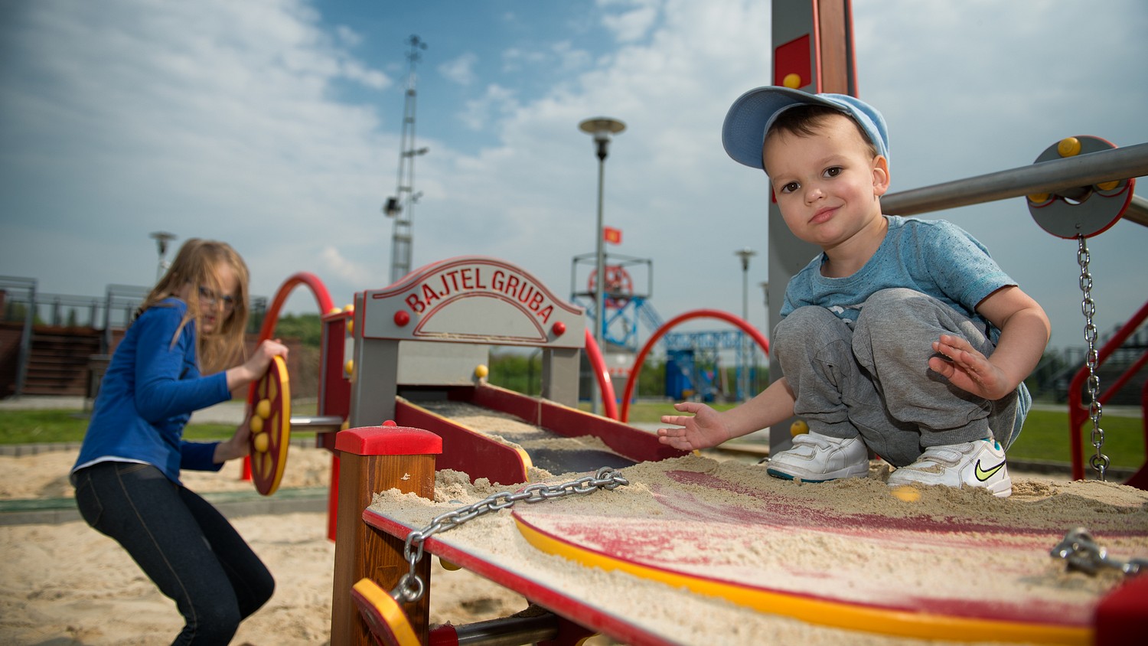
| nearer item, the light blue baseball cap vs the white nike sneaker at x=959, y=467 | the white nike sneaker |
| less depth (the spot at x=152, y=498 vs the metal chain at x=1090, y=359) | the metal chain at x=1090, y=359 |
| range the metal chain at x=1090, y=359 to the light blue baseball cap at x=780, y=101 | 0.587 meters |
| the spot at x=851, y=421 to the spot at x=973, y=438 depth separation | 0.150 meters |
| d(the white nike sneaker at x=959, y=467, the toddler boy at x=875, y=314) | 0.207 meters |
| camera depth of the spot at x=974, y=423 | 0.996 meters |
| distance camera to the toddler boy | 1.031 meters |
